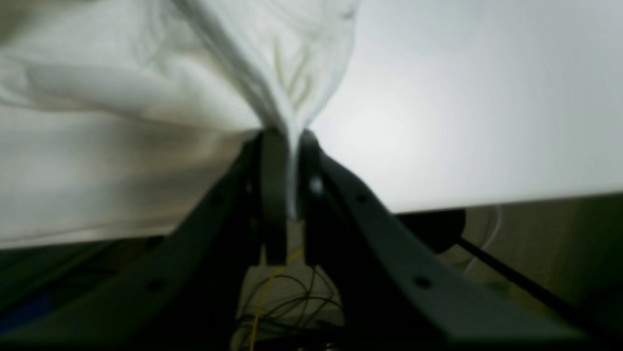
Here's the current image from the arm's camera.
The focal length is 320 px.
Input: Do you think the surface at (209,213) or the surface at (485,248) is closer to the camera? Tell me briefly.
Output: Should be the surface at (209,213).
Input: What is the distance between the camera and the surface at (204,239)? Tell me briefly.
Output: Somewhere near 6.8 cm.
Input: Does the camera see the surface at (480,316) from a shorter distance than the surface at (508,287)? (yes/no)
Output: Yes
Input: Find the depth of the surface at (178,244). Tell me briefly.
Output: It's about 6.6 cm away.
